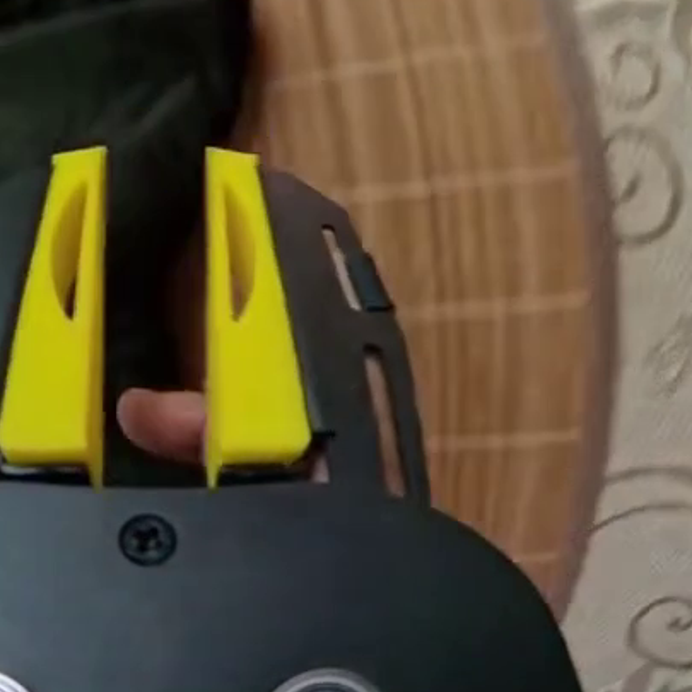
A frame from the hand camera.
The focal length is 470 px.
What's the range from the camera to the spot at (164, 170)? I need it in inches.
Roughly 7.6 inches from the viewpoint.

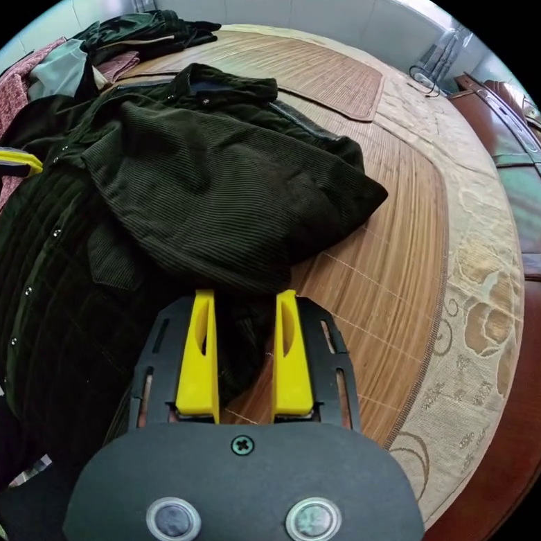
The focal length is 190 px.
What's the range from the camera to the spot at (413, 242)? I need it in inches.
Roughly 9.1 inches from the viewpoint.

